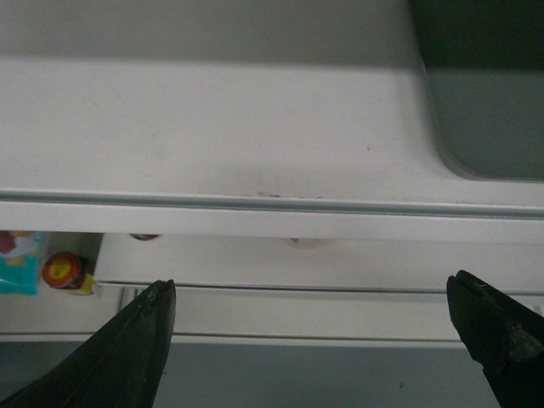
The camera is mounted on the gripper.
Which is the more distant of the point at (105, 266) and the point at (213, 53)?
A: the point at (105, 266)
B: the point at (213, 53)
A

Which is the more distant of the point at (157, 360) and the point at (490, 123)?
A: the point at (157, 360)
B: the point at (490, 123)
B

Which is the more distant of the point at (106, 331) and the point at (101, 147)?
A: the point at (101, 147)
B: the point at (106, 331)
A

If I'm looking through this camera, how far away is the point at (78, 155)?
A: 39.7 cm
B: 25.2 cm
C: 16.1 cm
B

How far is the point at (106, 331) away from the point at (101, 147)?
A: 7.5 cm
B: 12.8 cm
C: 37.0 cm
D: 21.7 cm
D

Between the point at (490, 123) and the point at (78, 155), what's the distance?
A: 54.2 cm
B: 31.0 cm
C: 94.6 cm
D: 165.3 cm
B

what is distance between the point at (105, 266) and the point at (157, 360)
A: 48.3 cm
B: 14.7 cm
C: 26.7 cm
A

